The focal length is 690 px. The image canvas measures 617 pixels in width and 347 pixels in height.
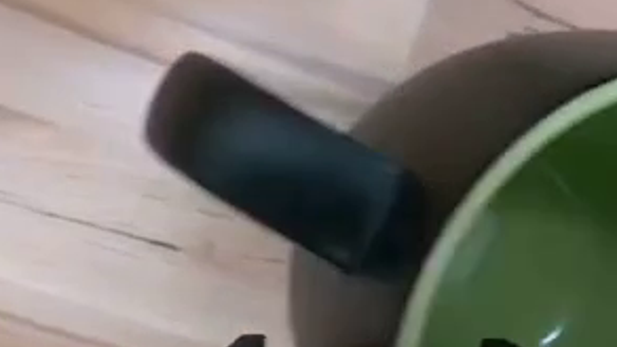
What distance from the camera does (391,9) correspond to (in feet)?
0.63

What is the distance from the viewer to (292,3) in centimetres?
18.8

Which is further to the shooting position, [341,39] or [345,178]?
[341,39]

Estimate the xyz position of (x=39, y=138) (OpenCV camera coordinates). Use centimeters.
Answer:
(-6.9, -0.9, 17.9)

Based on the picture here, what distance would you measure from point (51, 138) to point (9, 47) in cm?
2.5

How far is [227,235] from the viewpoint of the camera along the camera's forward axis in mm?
188

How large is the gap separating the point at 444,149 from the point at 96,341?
4.88 inches

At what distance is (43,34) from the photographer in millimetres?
179

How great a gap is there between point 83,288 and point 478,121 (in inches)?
4.90

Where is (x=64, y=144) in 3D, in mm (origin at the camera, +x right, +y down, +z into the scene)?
(-63, -7, 179)

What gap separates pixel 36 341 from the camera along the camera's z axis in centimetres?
17.9

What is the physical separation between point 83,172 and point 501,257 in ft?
0.37

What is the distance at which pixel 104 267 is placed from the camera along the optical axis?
18.1 centimetres

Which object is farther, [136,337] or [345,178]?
[136,337]

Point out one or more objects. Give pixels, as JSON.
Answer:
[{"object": "handle", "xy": [284, 163]}]

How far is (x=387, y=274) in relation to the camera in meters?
0.09

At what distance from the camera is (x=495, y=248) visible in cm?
17.9
